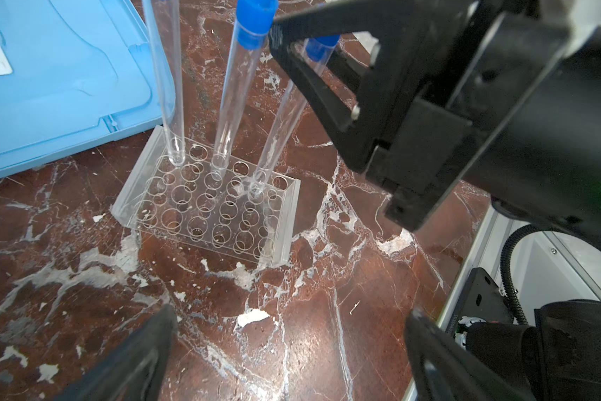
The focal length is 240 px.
Would the blue cap at column 257, row 1 have to shift left in the image to move horizontally toward the tube at column 163, row 13?
yes

Scanning the photo from the right edge inward, does the blue cap at column 257, row 1 show up earlier than the tube at column 163, row 13?
yes

